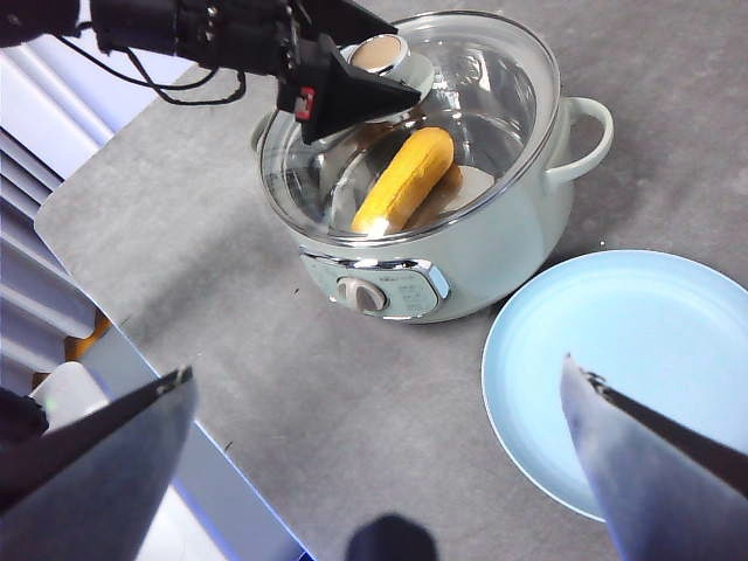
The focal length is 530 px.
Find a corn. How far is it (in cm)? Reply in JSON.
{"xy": [418, 164], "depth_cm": 44.6}
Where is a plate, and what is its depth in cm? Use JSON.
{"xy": [650, 320], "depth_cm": 39.5}
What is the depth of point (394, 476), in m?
0.404
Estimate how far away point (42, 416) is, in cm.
54.7
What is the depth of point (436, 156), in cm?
45.3
